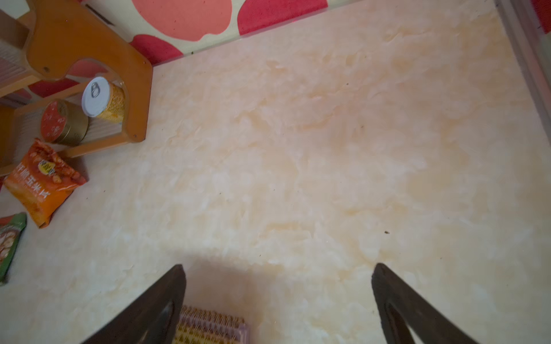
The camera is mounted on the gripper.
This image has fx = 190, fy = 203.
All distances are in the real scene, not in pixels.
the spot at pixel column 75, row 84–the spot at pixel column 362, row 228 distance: 80 cm.
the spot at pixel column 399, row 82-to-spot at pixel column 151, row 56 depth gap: 19 cm.
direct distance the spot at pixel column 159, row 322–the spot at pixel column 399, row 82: 35 cm.
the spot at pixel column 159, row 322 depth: 8 cm.
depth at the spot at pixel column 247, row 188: 31 cm.
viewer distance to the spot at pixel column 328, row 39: 33 cm.
